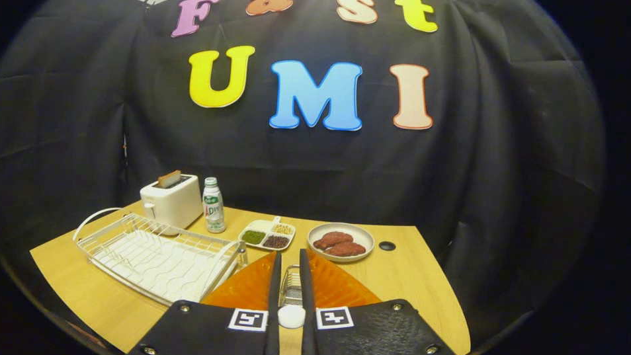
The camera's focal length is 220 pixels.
Looking through the camera, point (159, 52) is about 665mm away.
Measured from the camera, the table at pixel (426, 297) is 369mm away.
From the camera's viewpoint, the closer of the toaster at pixel (170, 201) and point (413, 148) is the toaster at pixel (170, 201).
The distance between the lens and the bottle at pixel (213, 205) is 578mm.
Checking point (301, 209) against point (369, 67), the one with less depth is point (369, 67).
Measured from the camera, point (364, 110) is 752mm away.
